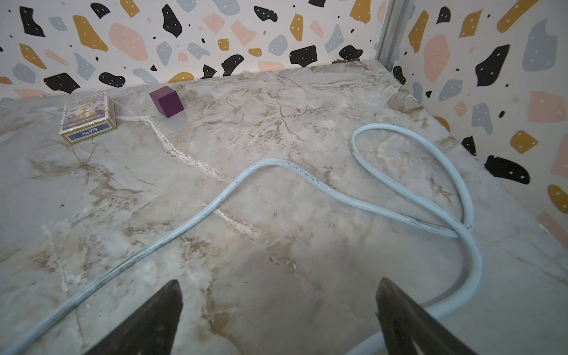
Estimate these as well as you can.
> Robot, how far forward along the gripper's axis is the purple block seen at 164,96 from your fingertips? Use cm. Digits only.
24.1
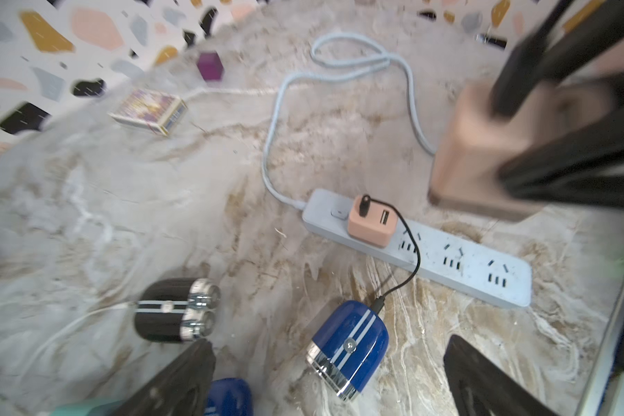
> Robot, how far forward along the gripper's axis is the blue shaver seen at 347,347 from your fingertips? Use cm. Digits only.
6.3
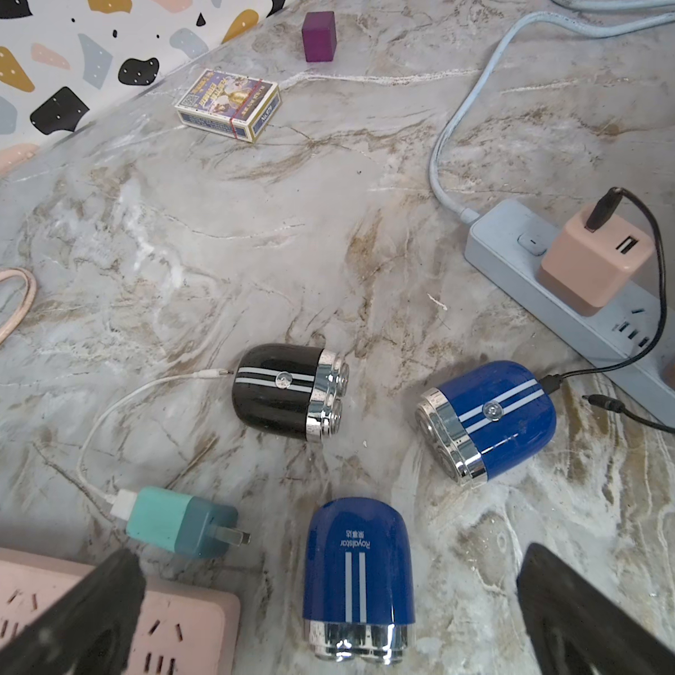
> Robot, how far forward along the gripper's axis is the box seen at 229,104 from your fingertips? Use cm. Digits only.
36.4
